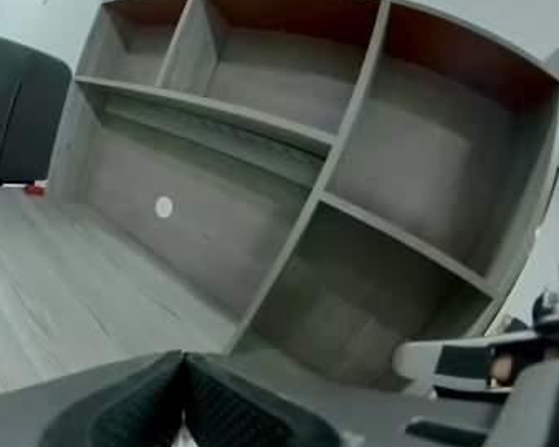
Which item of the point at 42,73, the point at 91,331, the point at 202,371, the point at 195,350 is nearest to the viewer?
the point at 202,371

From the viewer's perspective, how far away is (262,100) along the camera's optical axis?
46.3 cm

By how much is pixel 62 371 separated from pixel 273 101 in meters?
0.529

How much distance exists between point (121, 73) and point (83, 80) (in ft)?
0.486

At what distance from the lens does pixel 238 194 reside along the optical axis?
486mm

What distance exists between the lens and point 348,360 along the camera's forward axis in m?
0.443

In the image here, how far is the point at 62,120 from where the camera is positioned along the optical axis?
440 millimetres

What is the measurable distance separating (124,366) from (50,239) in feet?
1.527

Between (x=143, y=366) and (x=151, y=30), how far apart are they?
0.760 m

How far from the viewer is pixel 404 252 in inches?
16.53

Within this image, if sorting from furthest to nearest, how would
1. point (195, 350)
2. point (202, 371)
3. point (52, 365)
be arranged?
point (195, 350) > point (52, 365) > point (202, 371)

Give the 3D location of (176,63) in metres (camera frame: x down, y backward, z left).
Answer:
(-0.289, -0.375, 0.160)

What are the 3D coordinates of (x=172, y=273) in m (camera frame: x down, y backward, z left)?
(0.111, -0.495, 0.222)

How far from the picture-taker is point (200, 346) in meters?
0.345

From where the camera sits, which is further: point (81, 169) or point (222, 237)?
point (81, 169)

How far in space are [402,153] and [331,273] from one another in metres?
0.226

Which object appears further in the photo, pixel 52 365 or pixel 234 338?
pixel 234 338

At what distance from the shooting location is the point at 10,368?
0.128 meters

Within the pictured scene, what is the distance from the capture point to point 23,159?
473 millimetres

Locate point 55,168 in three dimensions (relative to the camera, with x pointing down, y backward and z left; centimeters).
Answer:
(-16.0, -47.0, 57.1)

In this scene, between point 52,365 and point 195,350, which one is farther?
point 195,350

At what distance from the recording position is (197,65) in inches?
16.80

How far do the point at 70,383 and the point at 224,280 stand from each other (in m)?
0.455
